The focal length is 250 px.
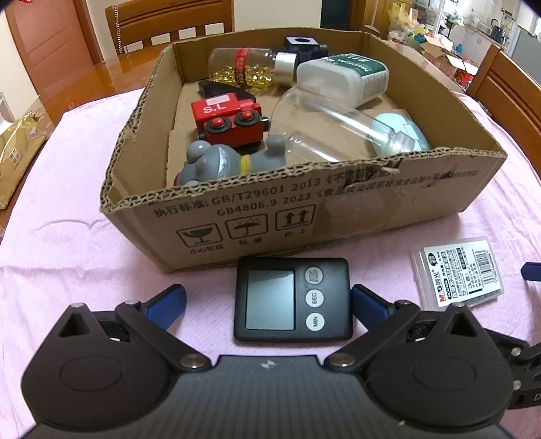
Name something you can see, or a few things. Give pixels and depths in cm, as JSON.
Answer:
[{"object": "cardboard box", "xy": [304, 215], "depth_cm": 12.4}, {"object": "black timer", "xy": [292, 299], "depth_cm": 13.3}, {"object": "red toy train", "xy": [228, 119], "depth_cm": 16.3}]

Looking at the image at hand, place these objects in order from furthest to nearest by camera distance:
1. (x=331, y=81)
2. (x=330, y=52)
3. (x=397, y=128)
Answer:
(x=330, y=52) → (x=331, y=81) → (x=397, y=128)

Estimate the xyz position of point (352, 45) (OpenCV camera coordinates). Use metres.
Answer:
(0.111, -0.237, 0.252)

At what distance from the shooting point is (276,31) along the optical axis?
230mm

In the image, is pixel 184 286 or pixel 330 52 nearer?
pixel 184 286

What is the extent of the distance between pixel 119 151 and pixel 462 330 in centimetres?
17.5

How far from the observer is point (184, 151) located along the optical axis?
0.624ft

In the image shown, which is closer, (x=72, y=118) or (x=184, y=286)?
(x=184, y=286)

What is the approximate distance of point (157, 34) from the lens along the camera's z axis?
531 mm

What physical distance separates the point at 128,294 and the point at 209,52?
0.27 meters

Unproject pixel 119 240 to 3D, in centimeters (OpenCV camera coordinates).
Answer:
(-11.2, 1.1, 16.7)

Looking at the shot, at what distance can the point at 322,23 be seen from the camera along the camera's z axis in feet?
8.57

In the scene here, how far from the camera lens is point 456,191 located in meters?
0.13

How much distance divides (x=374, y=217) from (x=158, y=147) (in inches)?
6.17

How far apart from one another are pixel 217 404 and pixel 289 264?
10.3 centimetres

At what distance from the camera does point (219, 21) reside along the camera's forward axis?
54.2 centimetres

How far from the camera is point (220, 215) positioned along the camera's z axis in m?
0.11

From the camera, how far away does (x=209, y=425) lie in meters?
0.04
